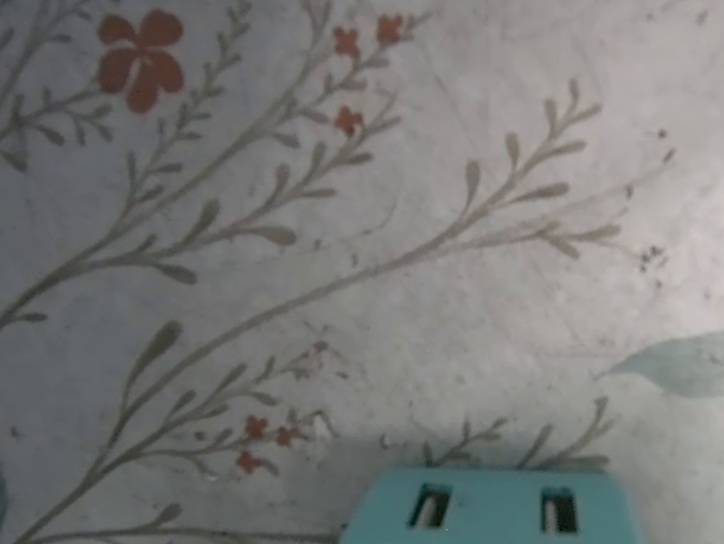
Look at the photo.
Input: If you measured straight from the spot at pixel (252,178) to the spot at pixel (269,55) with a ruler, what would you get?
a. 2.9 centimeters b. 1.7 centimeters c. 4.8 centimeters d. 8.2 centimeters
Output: b. 1.7 centimeters
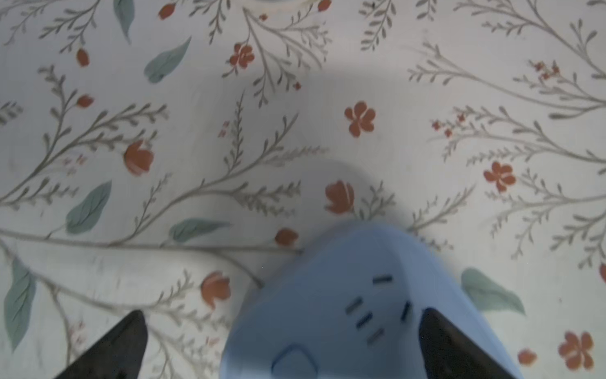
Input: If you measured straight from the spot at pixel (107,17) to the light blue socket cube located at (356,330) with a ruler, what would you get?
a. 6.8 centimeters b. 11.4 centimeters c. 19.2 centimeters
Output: c. 19.2 centimeters
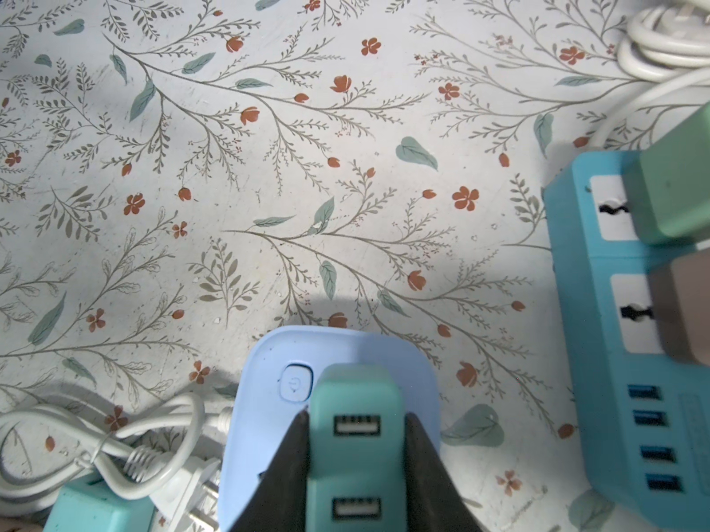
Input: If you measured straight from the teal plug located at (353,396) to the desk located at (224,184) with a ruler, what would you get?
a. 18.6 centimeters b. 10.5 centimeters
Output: a. 18.6 centimeters
